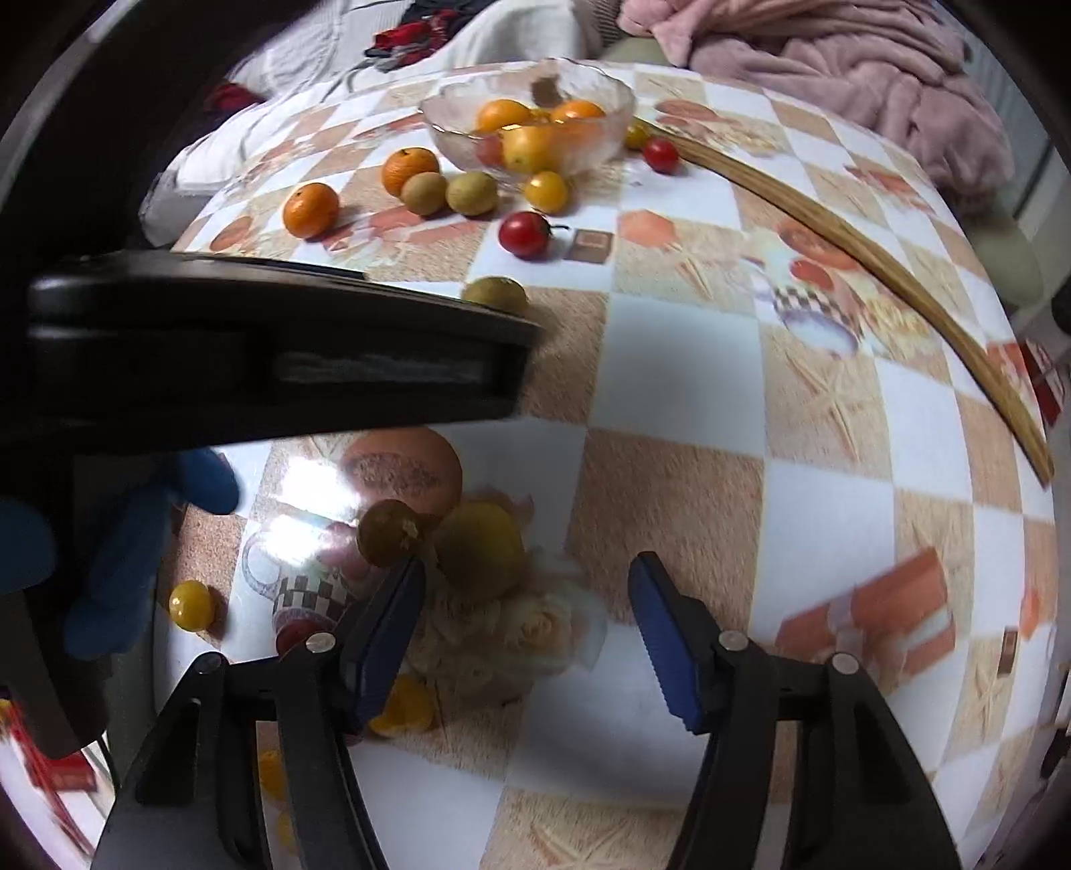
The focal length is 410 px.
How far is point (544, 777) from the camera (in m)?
0.10
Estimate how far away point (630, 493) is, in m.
0.13
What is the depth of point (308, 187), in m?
0.19
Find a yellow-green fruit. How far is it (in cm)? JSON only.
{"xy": [485, 549], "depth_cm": 11.5}
